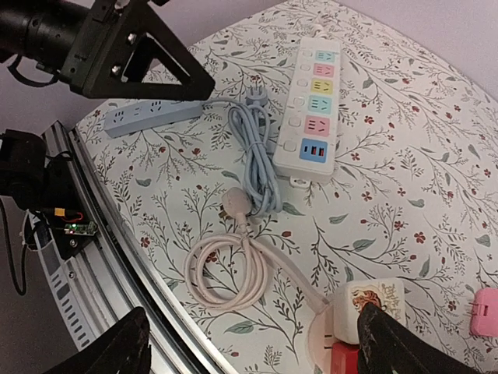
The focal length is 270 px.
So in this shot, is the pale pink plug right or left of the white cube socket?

Left.

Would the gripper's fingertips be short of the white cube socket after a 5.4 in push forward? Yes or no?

No.

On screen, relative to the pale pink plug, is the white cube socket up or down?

Down.

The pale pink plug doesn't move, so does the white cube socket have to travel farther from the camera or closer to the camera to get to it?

Farther.

